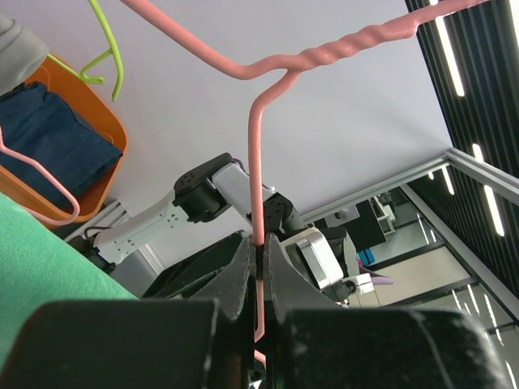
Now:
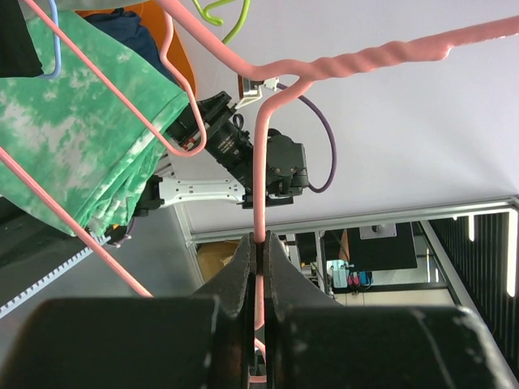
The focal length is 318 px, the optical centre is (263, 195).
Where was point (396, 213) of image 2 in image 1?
[352, 195]
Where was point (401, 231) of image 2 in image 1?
[363, 211]
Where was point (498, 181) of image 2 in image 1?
[429, 141]
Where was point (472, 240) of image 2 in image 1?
[452, 193]
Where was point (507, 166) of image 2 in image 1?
[432, 125]
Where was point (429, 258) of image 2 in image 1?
[421, 221]
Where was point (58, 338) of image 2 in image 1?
on the gripper
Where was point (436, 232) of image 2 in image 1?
[420, 196]
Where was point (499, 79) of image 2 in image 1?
[397, 50]
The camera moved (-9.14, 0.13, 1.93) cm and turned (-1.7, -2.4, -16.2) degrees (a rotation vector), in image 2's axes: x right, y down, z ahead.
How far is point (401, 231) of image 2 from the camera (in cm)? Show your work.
Match in image 1: (363, 211)
Lens distortion: small
With the camera's turn undone = (363, 211) rotated by (1.7, 2.4, 16.2) degrees = (370, 231)
Disparity in x = 370 - 401 = -31 px
Pixels from centre = 370 - 263 = 107 px
Depth = (focal length * move right - pixels from centre * move ahead) / disparity = (318 * (-9.14) - 107 * 1.93) / (-31) = (-2906.52 - 206.51) / (-31) = -3113.03 / (-31) = 100.4 cm
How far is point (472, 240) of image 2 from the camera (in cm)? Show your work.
Match in image 1: (452, 193)
Lens distortion: small
With the camera's turn undone = (452, 193) rotated by (1.7, 2.4, 16.2) degrees = (464, 240)
Disparity in x = 464 - 472 = -8 px, too small to triangulate
Estimated depth ≈ 402.2 cm
